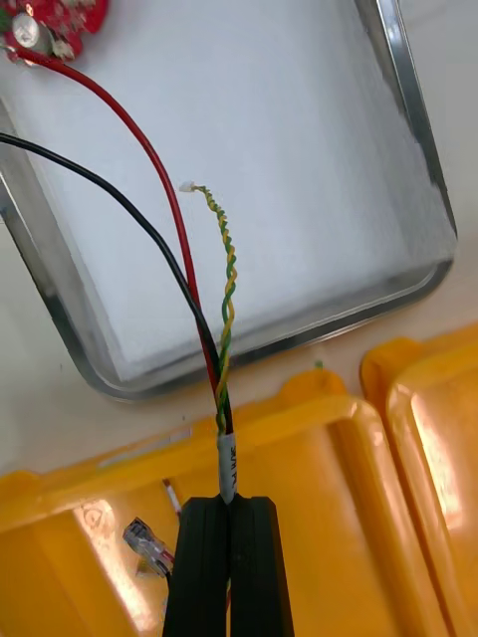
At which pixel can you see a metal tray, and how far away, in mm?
x=412, y=109, 227 millimetres
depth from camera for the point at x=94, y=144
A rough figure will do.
Approximately 256 millimetres.
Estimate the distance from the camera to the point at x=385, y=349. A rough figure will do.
Approximately 282 millimetres.
